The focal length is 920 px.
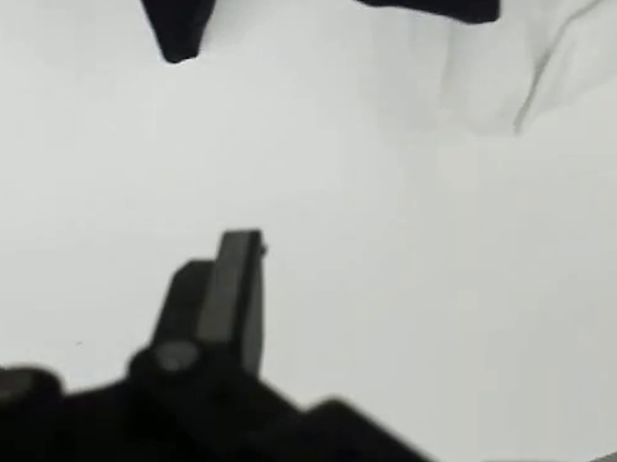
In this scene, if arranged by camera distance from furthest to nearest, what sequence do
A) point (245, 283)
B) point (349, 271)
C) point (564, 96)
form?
point (349, 271), point (564, 96), point (245, 283)

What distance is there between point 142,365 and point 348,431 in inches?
1.25

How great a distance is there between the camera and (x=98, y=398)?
11.5cm

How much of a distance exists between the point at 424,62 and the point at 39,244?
298 mm

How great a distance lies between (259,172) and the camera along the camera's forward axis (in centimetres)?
63.9

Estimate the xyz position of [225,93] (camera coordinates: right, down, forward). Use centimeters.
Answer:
(-5.5, -9.1, 60.7)

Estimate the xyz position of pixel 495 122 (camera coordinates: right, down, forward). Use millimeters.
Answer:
(125, -73, 608)

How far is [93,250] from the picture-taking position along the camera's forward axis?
0.67 metres

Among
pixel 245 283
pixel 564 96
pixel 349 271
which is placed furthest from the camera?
pixel 349 271

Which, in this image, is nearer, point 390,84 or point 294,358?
point 390,84

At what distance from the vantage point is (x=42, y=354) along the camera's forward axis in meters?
0.71

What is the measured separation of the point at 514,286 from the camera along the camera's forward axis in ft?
2.31

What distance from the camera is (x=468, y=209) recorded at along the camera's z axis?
0.66 meters

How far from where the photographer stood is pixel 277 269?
2.239 feet

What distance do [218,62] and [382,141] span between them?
0.12 metres

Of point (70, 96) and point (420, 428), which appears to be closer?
point (70, 96)

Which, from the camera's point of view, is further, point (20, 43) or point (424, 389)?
point (424, 389)

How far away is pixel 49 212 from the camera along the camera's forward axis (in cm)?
64.7

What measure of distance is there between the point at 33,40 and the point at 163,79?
84mm

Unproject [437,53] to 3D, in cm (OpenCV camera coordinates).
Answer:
(8.5, -11.7, 59.6)

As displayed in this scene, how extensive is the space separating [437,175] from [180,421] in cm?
55.5

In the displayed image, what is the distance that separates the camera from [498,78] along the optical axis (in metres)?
0.57

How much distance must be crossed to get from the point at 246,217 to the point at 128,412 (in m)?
0.55
